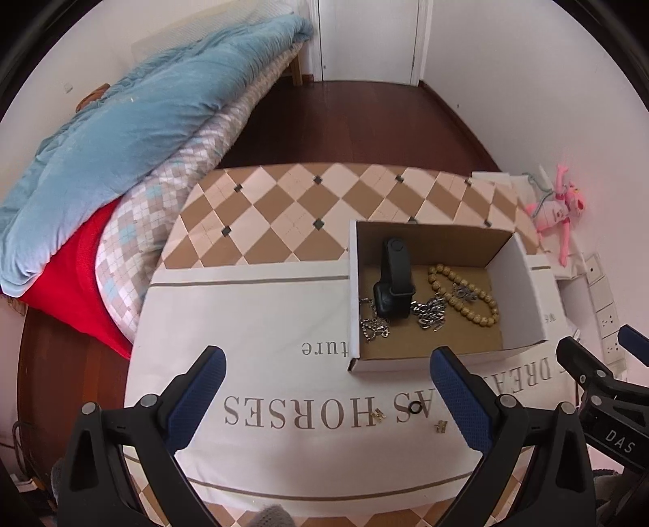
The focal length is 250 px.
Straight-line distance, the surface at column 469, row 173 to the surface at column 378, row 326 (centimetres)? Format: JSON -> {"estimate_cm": 120.6}
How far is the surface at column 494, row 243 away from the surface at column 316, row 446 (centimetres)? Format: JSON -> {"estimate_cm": 27.2}
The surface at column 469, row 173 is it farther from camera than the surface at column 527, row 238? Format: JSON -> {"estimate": true}
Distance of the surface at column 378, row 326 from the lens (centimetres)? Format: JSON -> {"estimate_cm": 23.8}
